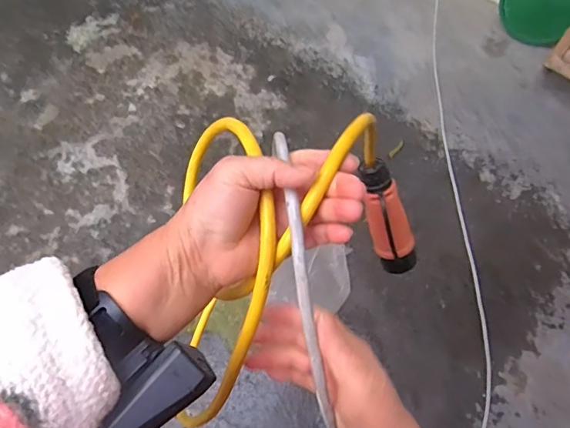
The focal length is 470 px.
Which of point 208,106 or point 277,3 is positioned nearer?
point 208,106

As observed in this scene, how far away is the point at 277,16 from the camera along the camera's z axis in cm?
208.4

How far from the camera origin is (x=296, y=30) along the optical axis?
201.3 centimetres

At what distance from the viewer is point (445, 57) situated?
186.2 centimetres

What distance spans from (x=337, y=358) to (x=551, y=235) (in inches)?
56.23

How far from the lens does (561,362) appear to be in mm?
1294

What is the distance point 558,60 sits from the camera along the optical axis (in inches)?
64.43

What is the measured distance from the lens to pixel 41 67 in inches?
78.29

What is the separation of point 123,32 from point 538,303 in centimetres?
191.7

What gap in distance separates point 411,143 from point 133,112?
104.7 centimetres

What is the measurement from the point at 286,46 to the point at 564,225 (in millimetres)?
1239

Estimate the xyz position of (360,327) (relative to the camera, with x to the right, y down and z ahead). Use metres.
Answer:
(0.215, 0.322, 1.333)

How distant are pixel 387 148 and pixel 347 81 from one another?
35.8 cm

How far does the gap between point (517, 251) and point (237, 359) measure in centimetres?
133.1

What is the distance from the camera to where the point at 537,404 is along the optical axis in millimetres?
1246

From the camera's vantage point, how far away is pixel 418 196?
5.177 ft

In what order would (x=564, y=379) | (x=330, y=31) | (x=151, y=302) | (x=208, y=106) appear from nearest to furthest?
1. (x=151, y=302)
2. (x=564, y=379)
3. (x=208, y=106)
4. (x=330, y=31)

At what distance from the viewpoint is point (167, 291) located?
28.7cm

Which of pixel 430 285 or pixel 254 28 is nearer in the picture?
pixel 430 285

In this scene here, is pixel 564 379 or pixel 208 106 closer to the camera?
pixel 564 379

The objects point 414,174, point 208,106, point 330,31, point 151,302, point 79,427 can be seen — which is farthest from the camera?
point 330,31

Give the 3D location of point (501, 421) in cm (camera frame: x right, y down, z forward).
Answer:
(55.8, 53.6, 121.6)

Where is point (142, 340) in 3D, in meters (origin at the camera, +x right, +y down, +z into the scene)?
(-0.086, 0.077, 0.286)
